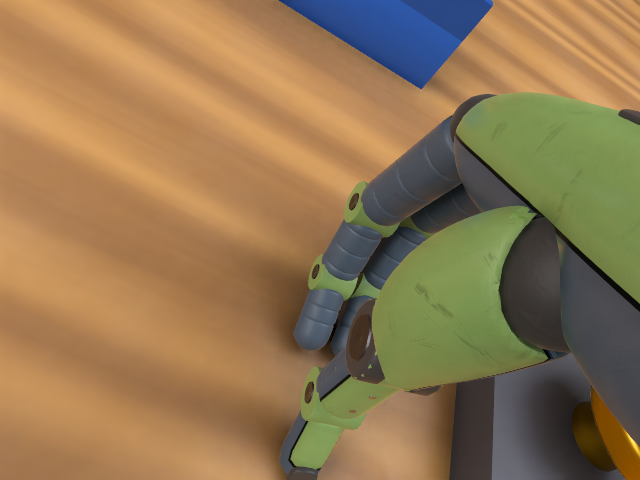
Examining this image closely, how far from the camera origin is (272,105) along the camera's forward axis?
0.829 ft

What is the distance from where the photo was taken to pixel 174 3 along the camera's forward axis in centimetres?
25.6

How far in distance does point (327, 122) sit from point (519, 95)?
0.165 meters

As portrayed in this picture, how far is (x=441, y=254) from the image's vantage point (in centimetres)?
8.9

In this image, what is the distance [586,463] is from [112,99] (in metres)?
0.246

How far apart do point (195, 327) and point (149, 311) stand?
0.056ft

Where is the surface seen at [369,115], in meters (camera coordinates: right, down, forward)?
(0.028, -0.071, 0.284)

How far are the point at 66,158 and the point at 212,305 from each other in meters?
0.079

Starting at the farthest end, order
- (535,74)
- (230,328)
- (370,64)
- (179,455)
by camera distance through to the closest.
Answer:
(535,74) > (370,64) > (230,328) > (179,455)

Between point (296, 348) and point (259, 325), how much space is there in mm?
17

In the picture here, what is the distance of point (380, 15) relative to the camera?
28.9 cm

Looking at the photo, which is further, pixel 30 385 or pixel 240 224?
pixel 240 224

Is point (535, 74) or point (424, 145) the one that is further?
point (535, 74)

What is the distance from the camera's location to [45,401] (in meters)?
0.150

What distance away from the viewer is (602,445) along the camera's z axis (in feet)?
0.647

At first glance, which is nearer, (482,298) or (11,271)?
(482,298)

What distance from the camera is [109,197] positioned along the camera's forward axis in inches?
7.47

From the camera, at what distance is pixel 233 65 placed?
0.254 m

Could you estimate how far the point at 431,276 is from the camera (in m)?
0.090

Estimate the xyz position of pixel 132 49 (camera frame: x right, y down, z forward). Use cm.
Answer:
(-8.6, -8.7, 22.9)

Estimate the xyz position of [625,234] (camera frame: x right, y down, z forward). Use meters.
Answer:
(0.038, -0.001, 0.063)

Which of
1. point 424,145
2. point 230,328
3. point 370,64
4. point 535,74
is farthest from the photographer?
point 535,74

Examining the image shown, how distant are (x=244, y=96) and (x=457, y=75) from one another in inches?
6.85
